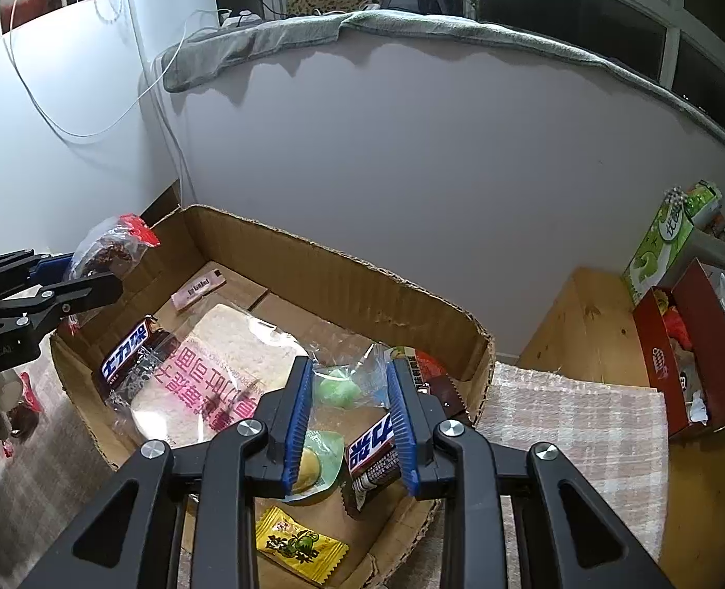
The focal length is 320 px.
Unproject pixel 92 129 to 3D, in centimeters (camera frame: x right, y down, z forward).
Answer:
(-50.8, -31.3, 38.2)

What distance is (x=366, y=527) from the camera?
140mm

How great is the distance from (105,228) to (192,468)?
16.9cm

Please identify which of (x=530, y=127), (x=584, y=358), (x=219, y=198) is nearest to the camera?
(x=530, y=127)

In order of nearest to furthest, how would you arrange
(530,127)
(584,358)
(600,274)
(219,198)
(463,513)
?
(463,513) → (530,127) → (584,358) → (600,274) → (219,198)

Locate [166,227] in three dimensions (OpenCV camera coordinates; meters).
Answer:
(-0.163, -0.055, 0.227)

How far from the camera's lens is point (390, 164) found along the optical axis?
54.7 cm

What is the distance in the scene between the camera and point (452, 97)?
42.7cm

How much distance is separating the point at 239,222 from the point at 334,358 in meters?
0.119

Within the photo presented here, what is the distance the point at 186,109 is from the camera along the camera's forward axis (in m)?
0.526

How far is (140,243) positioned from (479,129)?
0.507 m

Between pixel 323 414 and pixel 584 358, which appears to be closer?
pixel 323 414

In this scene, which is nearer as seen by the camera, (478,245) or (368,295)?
(368,295)

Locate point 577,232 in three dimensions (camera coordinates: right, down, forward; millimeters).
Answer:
(445, -123, 544)

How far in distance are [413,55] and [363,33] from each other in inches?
3.39

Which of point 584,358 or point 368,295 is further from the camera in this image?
point 584,358

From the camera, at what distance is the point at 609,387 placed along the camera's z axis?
0.604 ft

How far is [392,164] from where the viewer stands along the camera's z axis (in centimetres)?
54.7

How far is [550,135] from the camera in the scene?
0.422 meters

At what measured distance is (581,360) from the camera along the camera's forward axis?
0.509 metres

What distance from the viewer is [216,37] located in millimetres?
402

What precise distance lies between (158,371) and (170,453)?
12.9cm

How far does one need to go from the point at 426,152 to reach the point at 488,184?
128 millimetres
